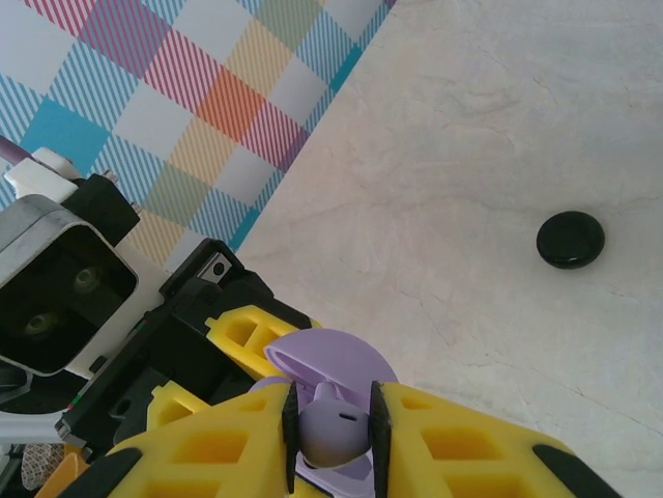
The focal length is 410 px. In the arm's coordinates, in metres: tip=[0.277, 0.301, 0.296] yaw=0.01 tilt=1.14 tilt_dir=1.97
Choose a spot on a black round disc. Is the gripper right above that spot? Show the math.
Black round disc: pixel (572, 238)
Spot straight below the gripper: (333, 404)
Offset right in the picture ≈ 0.036 m
Offset up in the picture ≈ 0.159 m
Picture right, in the arm's axes = (cos(yaw), sin(yaw)) = (cos(0.01), sin(0.01)) = (1.000, 0.010)
Picture up, in the arm's axes = (-sin(yaw), cos(yaw)) = (-0.010, 1.000)
Move = offset right · picture right + offset up · picture up = 0.036 · (1.000, 0.010) + 0.159 · (-0.010, 1.000) = (0.034, 0.159) m
Target = tip + move = (0.277, 0.301) + (0.034, 0.159) = (0.311, 0.460) m
Length of the move = √(0.034² + 0.159²) = 0.163 m
Lined up (within 0.02 m)? 0.163 ≥ 0.02, so no
